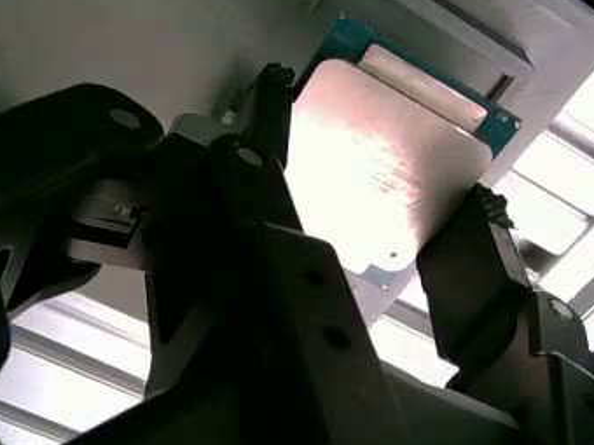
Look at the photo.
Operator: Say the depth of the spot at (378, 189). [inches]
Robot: 5.7 in
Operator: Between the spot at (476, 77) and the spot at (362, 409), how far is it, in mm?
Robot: 112 mm
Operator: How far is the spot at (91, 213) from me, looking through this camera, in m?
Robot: 0.103 m
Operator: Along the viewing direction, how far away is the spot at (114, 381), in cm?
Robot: 25.4 cm
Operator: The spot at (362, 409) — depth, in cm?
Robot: 7.1 cm
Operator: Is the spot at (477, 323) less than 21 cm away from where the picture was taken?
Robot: yes
